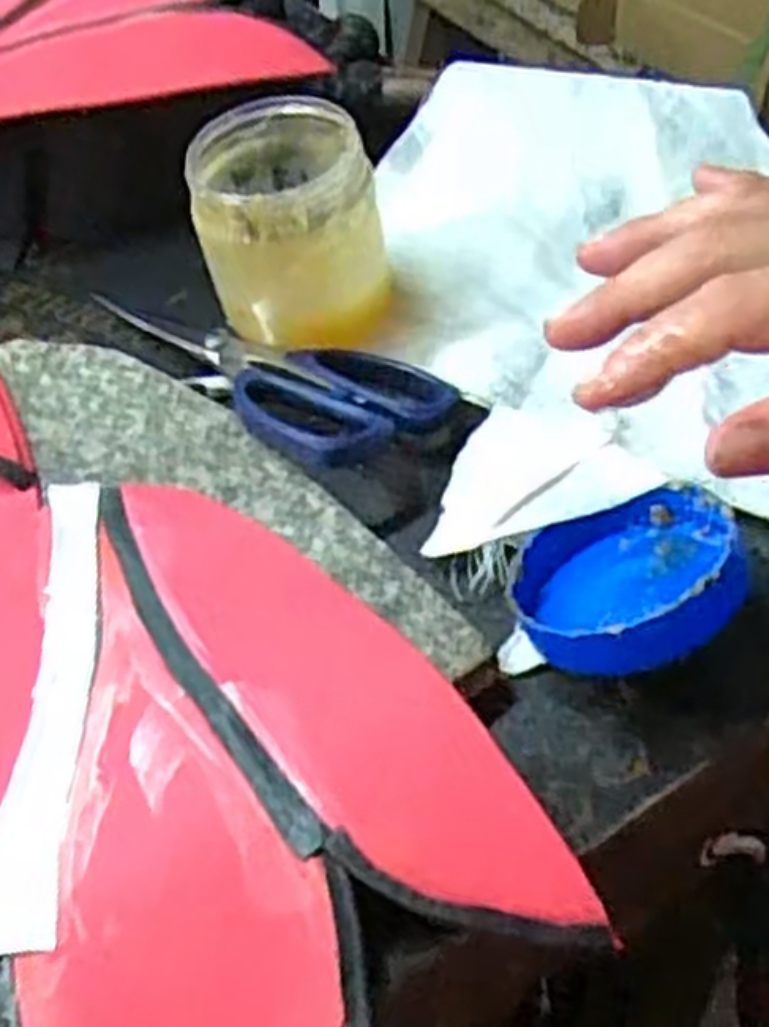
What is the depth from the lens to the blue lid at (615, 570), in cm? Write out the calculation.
Edge pixels: (510, 587), (750, 587)
Real size across the view ≈ 7.8 cm
Apparent size = 750 - 510 = 240 px
Focal length ≈ 1160 px
Depth = focal length × real size / apparent size = 1160 × 7.8 / 240 = 37.7 cm
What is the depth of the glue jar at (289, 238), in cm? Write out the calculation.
Edge pixels: (289, 94), (289, 349)
Real size across the view ≈ 10.7 cm
Apparent size = 349 - 94 = 255 px
Depth = focal length × real size / apparent size = 1160 × 10.7 / 255 = 48.7 cm
